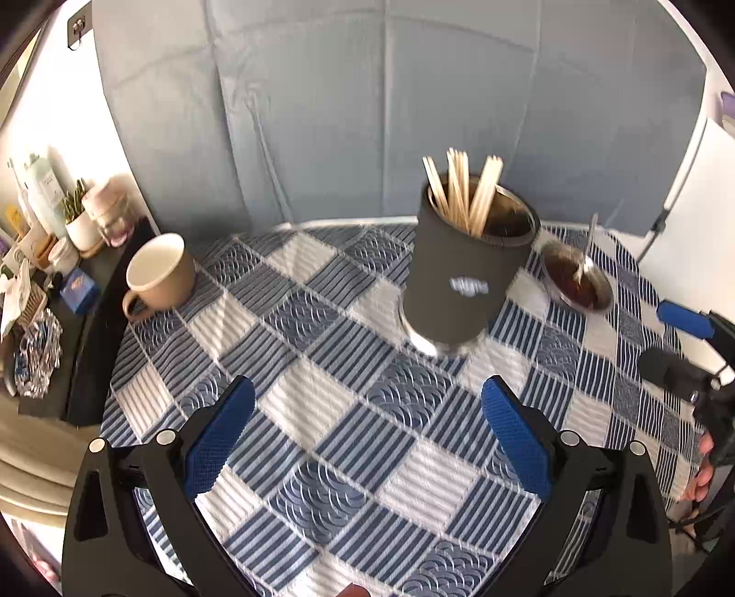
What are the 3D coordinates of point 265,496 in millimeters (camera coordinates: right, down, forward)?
(-94, 184, 204)

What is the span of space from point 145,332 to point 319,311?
253 millimetres

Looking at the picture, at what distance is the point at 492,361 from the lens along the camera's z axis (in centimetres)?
29.9

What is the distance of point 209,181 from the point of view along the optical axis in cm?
33.4

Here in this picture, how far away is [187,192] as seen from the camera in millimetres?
339

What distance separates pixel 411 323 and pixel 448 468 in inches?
6.43

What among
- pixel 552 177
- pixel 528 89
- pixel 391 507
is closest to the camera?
pixel 391 507

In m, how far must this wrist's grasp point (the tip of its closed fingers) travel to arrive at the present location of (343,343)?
0.18

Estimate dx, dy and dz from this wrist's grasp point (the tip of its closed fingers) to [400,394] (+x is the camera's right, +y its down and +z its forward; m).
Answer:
(0.036, 0.063, 0.146)

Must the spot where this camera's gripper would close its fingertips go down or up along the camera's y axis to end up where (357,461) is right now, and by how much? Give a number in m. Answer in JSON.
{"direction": "down", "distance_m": 0.117}

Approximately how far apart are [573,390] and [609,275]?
29.9cm

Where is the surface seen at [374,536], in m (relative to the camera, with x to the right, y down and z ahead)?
(0.008, 0.212, 0.186)

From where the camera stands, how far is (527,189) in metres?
0.40

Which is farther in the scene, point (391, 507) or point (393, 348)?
point (393, 348)

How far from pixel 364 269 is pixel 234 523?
0.34 m

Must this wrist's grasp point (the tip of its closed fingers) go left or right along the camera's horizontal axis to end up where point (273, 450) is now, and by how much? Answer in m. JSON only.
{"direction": "left", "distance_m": 0.089}

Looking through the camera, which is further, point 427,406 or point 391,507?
point 427,406

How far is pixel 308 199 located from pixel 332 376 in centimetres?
25.3

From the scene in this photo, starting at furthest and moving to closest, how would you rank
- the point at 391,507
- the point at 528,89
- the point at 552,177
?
the point at 552,177
the point at 528,89
the point at 391,507

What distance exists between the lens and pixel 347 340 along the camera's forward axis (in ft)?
1.02

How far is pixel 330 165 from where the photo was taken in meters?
0.35

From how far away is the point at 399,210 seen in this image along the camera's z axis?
0.42 metres

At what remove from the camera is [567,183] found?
38.3cm

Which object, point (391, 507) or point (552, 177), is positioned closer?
point (391, 507)

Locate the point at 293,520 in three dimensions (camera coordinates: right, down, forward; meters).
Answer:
(-0.066, 0.201, 0.192)

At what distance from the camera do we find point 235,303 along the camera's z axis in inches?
13.26

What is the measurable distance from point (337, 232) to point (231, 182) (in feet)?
0.59
